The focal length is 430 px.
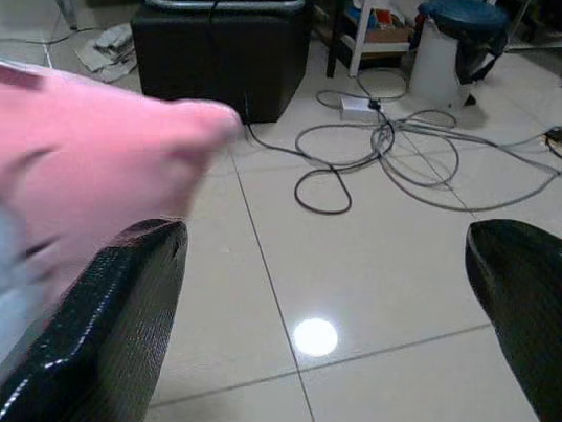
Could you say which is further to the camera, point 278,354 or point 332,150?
point 332,150

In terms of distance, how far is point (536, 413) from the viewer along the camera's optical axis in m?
0.080

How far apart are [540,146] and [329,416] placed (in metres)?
1.045

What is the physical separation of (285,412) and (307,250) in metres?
0.327

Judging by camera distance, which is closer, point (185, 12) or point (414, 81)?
point (185, 12)

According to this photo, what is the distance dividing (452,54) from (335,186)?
58.2cm

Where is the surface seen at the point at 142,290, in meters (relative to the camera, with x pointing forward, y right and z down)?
(0.073, -0.023, 0.013)

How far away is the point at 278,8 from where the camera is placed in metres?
1.042

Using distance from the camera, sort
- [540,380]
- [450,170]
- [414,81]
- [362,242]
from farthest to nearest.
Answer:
[414,81]
[450,170]
[362,242]
[540,380]

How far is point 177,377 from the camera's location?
0.696 m

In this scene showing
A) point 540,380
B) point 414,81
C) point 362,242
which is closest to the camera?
point 540,380

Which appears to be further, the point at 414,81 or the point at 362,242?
the point at 414,81

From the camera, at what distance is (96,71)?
138.6 cm

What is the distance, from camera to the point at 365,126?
126.3cm

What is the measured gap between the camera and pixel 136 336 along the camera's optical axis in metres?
0.071

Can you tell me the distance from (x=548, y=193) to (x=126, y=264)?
1249 millimetres

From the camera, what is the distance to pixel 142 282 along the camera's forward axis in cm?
7.3

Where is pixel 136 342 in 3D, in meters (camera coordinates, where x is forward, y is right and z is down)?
(0.071, -0.023, 0.021)

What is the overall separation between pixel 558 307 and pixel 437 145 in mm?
1232

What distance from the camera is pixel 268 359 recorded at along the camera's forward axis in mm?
730

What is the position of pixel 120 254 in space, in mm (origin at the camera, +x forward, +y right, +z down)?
(75, -28, 8)

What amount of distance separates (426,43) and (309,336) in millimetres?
984

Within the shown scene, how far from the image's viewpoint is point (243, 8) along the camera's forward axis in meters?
1.028
